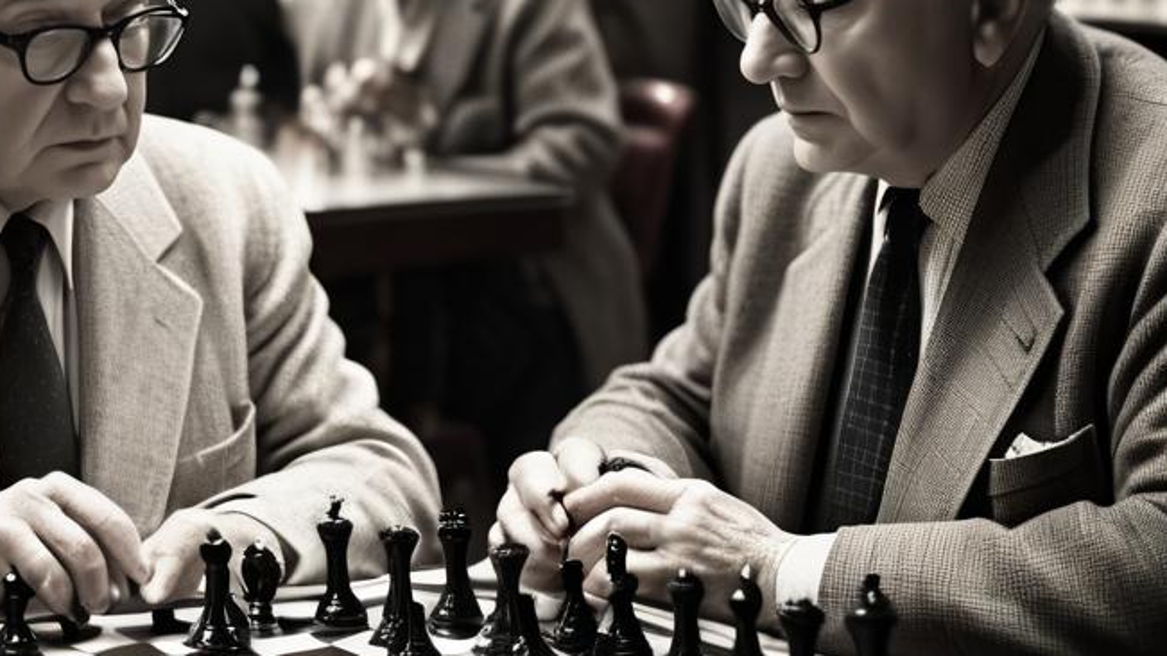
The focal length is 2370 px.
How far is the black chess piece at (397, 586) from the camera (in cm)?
220.5
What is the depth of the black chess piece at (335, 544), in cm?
228.9
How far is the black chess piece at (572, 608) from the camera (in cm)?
217.6
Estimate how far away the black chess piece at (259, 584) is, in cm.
227.7
